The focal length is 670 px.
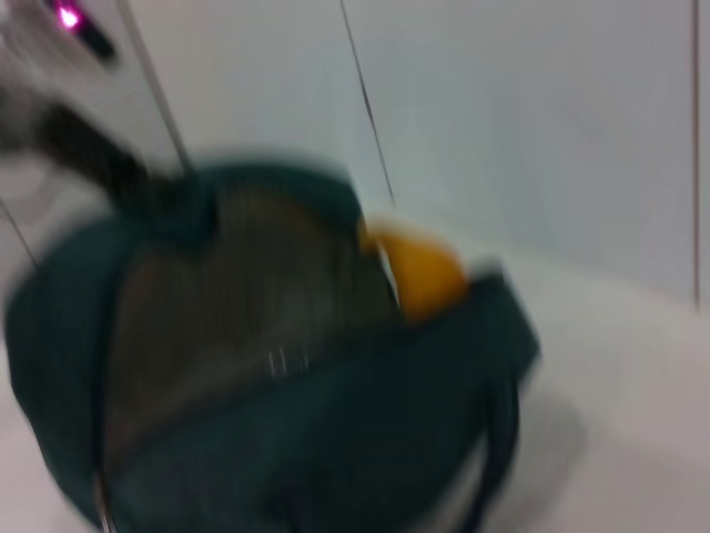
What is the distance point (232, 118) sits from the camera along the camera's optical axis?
962 mm

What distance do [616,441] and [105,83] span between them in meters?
1.095

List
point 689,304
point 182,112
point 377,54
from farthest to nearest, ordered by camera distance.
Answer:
1. point 182,112
2. point 377,54
3. point 689,304

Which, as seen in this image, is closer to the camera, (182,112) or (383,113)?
(383,113)

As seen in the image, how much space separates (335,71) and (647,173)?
341 millimetres

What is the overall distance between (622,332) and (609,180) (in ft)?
0.368

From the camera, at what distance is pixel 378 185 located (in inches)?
29.19

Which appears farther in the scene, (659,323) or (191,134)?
(191,134)

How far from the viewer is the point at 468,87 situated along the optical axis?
0.547 meters

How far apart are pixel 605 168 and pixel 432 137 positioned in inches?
7.14

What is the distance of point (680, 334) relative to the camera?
483 mm

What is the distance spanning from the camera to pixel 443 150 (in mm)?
619

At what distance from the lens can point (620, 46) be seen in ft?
1.387

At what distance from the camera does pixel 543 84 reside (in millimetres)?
487

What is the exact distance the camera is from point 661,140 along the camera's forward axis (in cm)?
43.7

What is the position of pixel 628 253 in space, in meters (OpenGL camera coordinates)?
(0.202, 0.011, -0.514)

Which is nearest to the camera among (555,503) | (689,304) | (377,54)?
(555,503)

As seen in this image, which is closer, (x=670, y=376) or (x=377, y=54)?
(x=670, y=376)

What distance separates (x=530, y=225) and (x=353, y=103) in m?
0.230

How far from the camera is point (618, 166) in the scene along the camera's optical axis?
47.6 centimetres

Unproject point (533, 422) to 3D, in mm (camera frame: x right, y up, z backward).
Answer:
(110, -99, -437)

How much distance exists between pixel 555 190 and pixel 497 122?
72mm

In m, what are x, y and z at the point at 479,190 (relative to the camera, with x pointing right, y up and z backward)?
(0.107, 0.071, -0.612)
